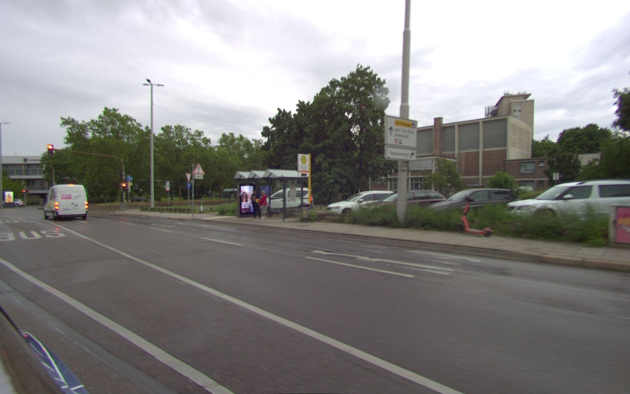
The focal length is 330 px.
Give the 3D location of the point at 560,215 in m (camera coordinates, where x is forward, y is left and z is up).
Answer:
(9.53, -7.28, -0.55)

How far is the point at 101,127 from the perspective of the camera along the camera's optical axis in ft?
169

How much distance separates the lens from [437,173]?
36.5 meters

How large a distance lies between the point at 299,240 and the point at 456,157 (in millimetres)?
68072

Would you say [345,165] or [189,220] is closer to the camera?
[189,220]

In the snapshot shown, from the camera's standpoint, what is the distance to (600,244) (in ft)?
27.2

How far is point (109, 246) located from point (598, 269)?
13568 millimetres

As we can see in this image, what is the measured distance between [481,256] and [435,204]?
439 cm

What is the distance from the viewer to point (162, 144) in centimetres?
6011

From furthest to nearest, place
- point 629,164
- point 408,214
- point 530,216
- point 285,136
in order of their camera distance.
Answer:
1. point 285,136
2. point 629,164
3. point 408,214
4. point 530,216

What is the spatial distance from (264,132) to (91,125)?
29.9m

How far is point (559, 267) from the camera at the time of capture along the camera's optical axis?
7.23m

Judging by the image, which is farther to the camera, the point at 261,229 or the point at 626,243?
the point at 261,229

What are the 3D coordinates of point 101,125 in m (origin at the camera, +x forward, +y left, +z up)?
(53.59, 34.10, 11.13)

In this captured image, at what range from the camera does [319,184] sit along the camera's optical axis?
46.2 m

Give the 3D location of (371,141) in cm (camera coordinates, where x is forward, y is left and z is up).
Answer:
(4440, -831, 713)

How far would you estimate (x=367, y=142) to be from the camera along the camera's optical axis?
144ft

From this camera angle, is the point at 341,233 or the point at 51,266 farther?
the point at 341,233

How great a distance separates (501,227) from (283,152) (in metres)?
45.1

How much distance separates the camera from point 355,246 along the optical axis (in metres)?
10.6

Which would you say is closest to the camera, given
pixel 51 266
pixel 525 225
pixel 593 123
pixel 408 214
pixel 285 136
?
pixel 51 266

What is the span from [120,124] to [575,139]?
86.9m

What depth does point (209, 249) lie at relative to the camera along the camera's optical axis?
10272 mm
